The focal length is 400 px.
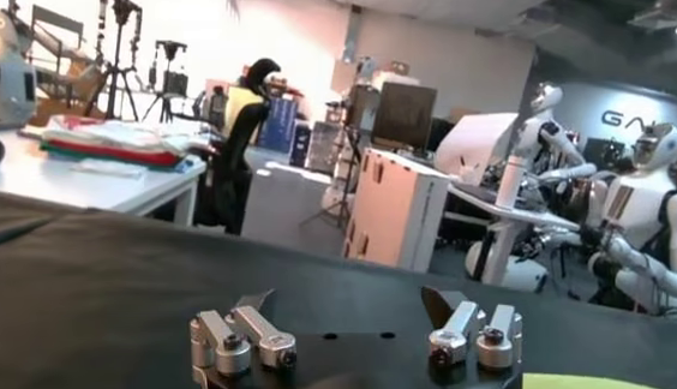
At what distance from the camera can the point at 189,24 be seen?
7186mm

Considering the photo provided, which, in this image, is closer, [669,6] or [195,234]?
[195,234]

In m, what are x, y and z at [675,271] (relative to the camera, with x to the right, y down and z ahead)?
(1.431, 0.329, 1.666)

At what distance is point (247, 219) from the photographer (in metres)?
3.289

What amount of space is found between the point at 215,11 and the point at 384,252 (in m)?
7.213

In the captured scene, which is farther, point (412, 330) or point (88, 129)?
point (88, 129)

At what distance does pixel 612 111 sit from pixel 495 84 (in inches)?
87.89

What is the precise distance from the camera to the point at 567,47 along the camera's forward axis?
284.21 inches

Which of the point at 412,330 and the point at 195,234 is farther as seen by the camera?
the point at 195,234

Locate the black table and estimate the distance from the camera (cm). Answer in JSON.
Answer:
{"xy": [95, 305], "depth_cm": 35.3}

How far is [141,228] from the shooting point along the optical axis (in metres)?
0.540

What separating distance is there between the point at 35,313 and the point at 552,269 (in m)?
3.946

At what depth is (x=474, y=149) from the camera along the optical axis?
256.6 centimetres

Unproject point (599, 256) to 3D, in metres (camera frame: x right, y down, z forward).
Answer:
(1.345, 0.318, 2.023)

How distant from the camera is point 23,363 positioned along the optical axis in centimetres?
27.1

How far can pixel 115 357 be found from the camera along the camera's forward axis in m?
0.297

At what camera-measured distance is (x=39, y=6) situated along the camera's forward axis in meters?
4.056

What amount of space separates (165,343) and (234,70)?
7.816 meters
